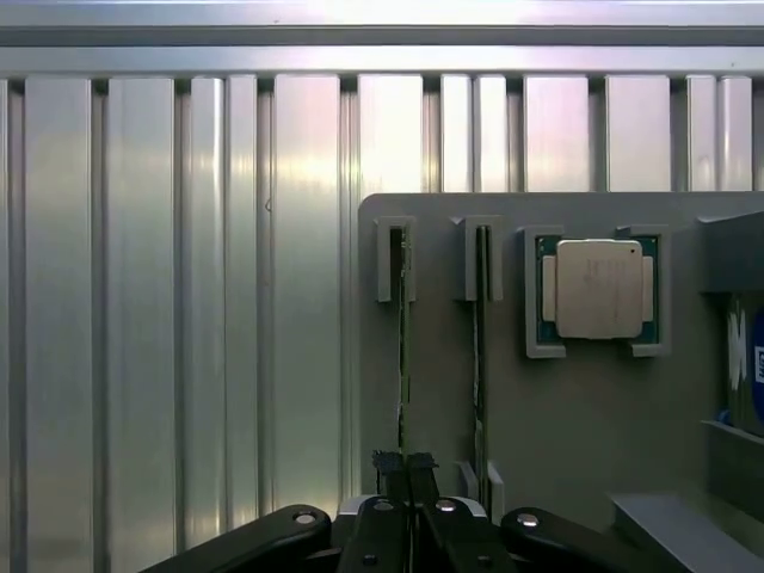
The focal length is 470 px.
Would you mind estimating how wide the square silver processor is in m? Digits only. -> 0.038
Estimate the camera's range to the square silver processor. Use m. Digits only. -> 0.202
